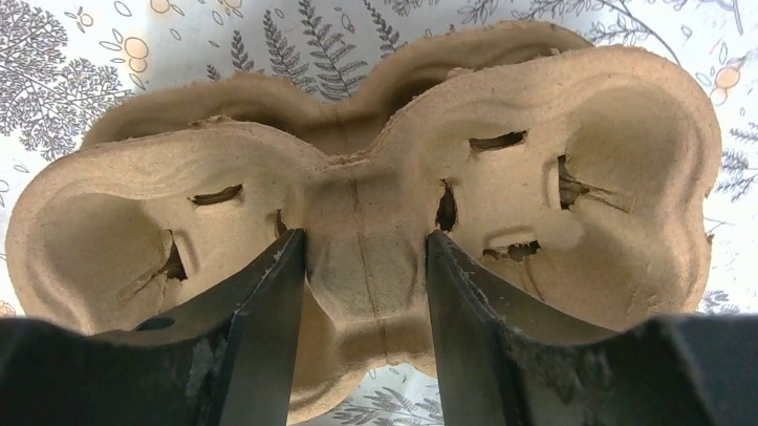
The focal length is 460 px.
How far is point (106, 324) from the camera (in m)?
0.150
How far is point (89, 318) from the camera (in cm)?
14.4
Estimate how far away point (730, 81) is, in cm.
23.3
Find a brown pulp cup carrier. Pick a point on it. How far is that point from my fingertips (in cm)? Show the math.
Where the fingertips would meet: pixel (365, 239), depth ≈ 14.9 cm
Brown pulp cup carrier: pixel (590, 178), depth ≈ 15.8 cm
Forward = object depth − fingertip depth = 15.8 − 14.9 = 0.9 cm
Right of the fingertips ≈ 7.9 cm
Down from the fingertips ≈ -2.0 cm
Distance = √(forward² + right² + down²) = √(0.9² + 7.9² + (-2.0)²) = 8.2 cm
